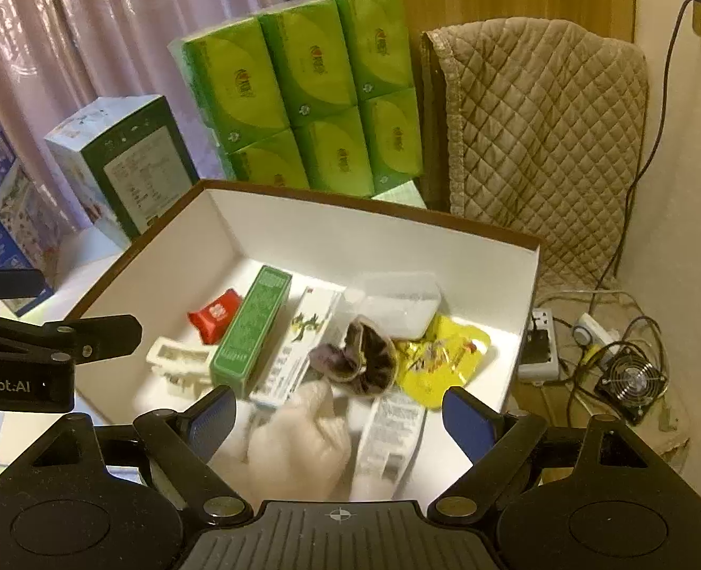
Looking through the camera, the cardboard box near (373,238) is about 13.4 in away.
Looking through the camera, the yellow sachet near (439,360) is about 12.7 in away.
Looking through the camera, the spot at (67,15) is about 33.5 in away.
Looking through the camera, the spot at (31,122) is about 43.2 in away.
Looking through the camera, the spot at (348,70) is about 15.4 in away.
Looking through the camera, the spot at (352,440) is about 11.5 in away.
